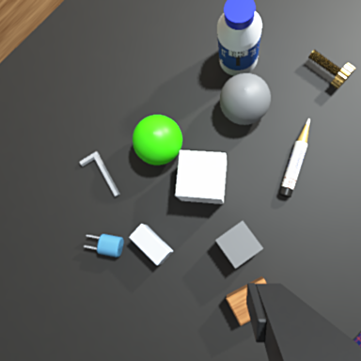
Q: the camera and the block @ [201, 177] more than 760 mm apart?
A: No
Q: How far does the marker @ [294, 162] lie from the point of view of this shot?
A: 411 mm
Q: Please estimate how far the cube @ [239, 244] lies from the marker @ [294, 162].
A: 112 mm
Q: What is the distance between the hex key @ [102, 170] and the ball @ [157, 139], measured point to point?
A: 94 mm
